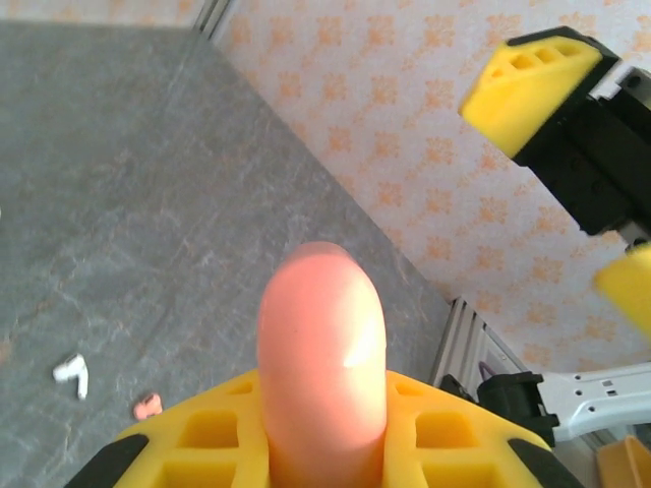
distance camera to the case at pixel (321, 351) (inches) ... 2.3
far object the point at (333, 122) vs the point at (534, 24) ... point at (333, 122)
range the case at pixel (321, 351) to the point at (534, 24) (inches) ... 26.8
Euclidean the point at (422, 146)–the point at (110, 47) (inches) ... 20.0
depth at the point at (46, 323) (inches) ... 12.7
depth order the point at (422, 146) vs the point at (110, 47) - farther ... point at (422, 146)
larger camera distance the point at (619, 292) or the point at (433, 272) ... point at (433, 272)
